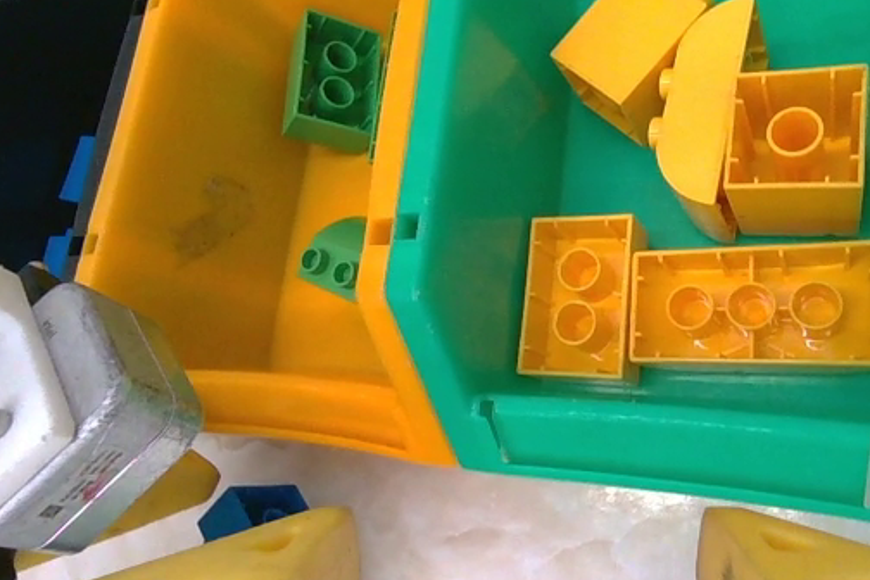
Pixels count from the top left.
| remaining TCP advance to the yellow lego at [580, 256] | 12 centimetres |
